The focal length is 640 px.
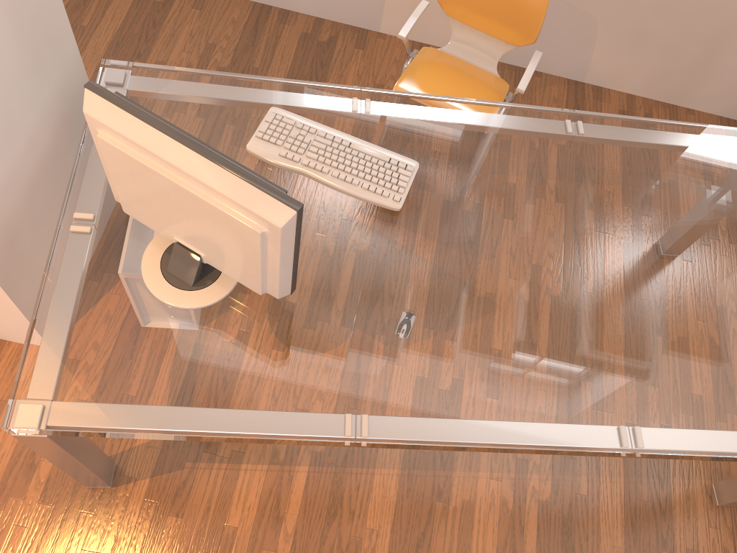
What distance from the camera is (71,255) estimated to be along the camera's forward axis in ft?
5.16

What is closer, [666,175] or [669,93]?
[666,175]

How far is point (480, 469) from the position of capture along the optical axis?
2.23m

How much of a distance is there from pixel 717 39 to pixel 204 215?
8.58ft

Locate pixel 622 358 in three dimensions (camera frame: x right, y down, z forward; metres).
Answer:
(0.66, 0.21, 1.66)

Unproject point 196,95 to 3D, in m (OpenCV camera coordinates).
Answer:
(-0.50, -0.53, 1.86)

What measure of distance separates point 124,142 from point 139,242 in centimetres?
36

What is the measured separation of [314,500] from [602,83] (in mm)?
2425

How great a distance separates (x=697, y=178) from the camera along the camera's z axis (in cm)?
199

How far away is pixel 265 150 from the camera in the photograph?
178 cm

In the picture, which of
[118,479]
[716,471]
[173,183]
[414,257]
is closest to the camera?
[173,183]

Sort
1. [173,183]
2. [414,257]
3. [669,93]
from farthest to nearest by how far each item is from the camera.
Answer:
[669,93], [414,257], [173,183]

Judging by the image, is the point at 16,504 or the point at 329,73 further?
the point at 329,73

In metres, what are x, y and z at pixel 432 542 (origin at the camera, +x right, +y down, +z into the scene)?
(0.21, 0.87, 2.10)

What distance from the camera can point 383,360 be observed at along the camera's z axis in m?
1.56

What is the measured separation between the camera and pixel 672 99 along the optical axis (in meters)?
3.19

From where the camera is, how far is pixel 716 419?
5.31ft

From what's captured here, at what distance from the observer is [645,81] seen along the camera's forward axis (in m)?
3.13

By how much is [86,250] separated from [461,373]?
981 millimetres

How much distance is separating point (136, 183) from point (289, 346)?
51 centimetres

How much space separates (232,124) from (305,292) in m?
0.57

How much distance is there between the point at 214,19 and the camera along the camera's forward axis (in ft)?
9.98
